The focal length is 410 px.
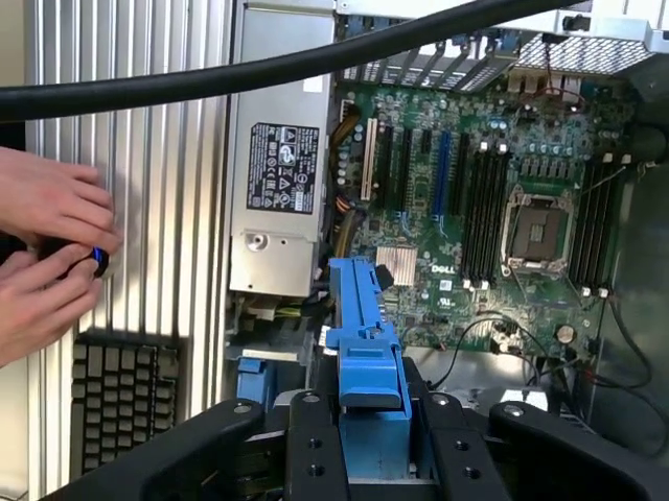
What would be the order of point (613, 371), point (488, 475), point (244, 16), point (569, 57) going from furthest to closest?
point (613, 371) → point (569, 57) → point (244, 16) → point (488, 475)

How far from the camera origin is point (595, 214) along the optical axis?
18.02 inches

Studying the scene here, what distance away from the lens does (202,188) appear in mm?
476

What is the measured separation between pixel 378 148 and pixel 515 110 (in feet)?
0.500

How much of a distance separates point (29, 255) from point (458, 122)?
47.4cm

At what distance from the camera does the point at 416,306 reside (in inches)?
18.65

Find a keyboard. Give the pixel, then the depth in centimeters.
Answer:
[120, 391], 47.0 centimeters

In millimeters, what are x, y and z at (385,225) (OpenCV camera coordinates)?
(57, -32, 461)

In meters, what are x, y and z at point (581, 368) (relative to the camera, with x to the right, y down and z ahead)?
(0.292, 0.135, 0.481)

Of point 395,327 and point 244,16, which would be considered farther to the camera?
point 395,327

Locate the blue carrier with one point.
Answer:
(362, 324)

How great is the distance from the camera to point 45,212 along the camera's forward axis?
0.400 metres

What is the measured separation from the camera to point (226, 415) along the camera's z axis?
0.323 ft

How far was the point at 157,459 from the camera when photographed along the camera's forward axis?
0.081 m

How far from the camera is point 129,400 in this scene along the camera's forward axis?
470mm

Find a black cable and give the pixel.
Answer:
(261, 73)

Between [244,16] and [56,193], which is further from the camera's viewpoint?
[56,193]

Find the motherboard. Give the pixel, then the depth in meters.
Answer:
(491, 209), 0.456 meters

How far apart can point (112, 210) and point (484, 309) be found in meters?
0.438

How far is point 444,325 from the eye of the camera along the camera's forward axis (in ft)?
1.563

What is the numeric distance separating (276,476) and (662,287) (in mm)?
441
